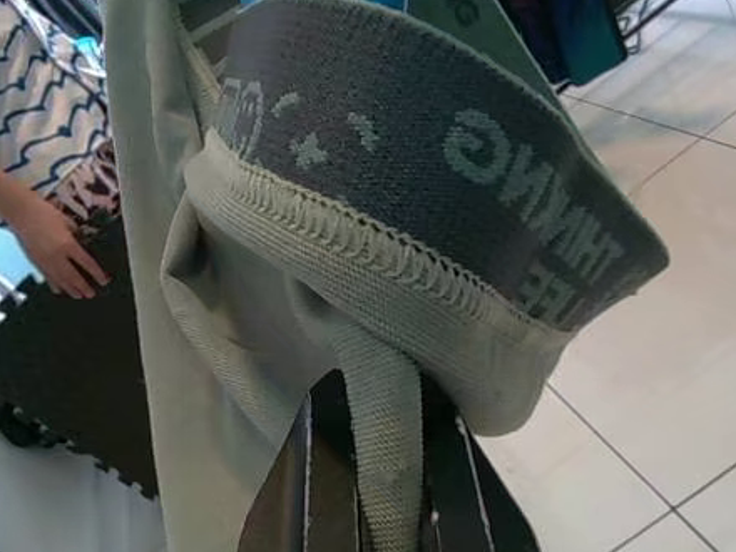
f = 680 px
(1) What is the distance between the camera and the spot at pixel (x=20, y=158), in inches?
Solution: about 37.5 in
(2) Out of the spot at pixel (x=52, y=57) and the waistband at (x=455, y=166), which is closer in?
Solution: the waistband at (x=455, y=166)
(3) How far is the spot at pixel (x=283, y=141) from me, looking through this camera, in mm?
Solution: about 85 mm
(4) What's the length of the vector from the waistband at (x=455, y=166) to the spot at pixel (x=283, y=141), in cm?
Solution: about 2.2 cm
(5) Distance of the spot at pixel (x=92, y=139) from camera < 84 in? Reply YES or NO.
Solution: YES
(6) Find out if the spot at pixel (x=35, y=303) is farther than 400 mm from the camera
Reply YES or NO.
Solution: YES
